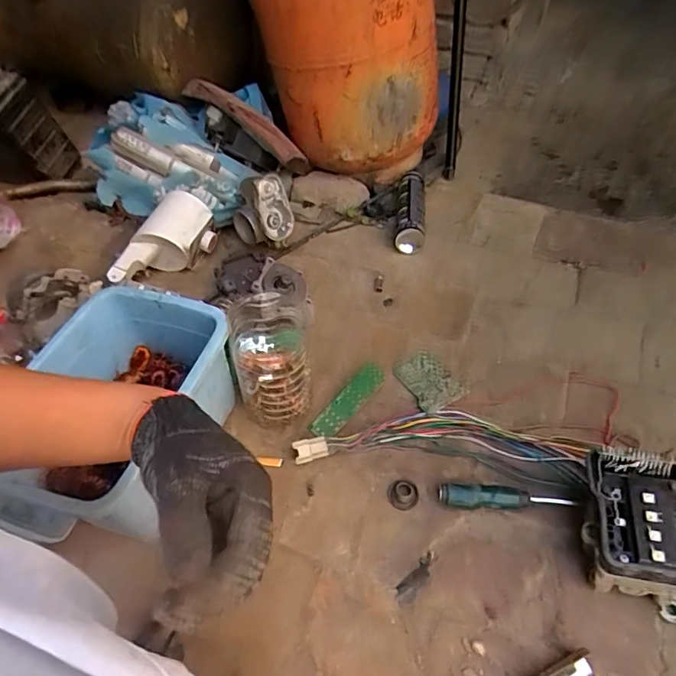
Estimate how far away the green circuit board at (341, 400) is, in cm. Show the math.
Endpoints: (379, 366), (316, 436)
True size ~ 13.0 cm
Size in the image = sqrt((379 - 316)**2 + (436 - 366)**2) = 94 px
Focal length ~ 490 px
Depth = focal length * true size / size in the image = 490 * 13.0 / 94 = 67.8 cm
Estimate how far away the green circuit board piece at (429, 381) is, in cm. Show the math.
Endpoints: (411, 355), (448, 406)
True size ~ 8.8 cm
Size in the image = sqrt((448 - 411)**2 + (406 - 355)**2) = 63 px
Depth = focal length * true size / size in the image = 490 * 8.8 / 63 = 68.4 cm
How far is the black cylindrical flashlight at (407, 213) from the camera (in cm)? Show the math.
Endpoints: (415, 171), (407, 255)
True size ~ 15.5 cm
Size in the image = sqrt((415 - 407)**2 + (255 - 171)**2) = 84 px
Depth = focal length * true size / size in the image = 490 * 15.5 / 84 = 90.4 cm
